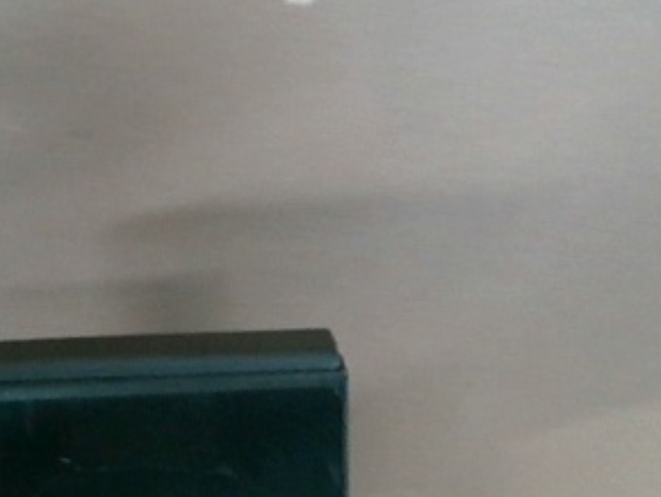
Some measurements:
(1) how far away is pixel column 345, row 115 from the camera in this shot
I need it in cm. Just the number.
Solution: 17.1
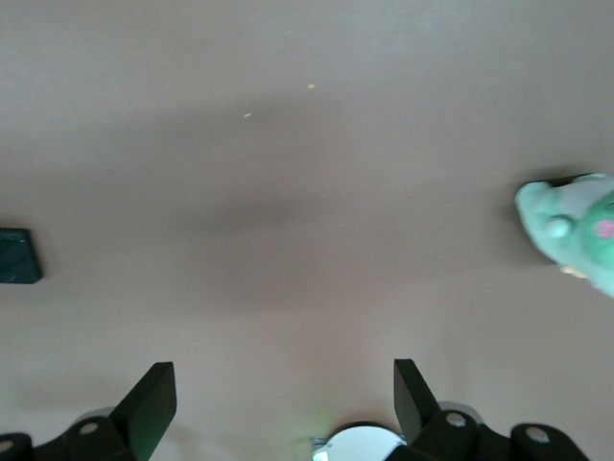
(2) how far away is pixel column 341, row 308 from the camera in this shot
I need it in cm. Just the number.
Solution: 55.1
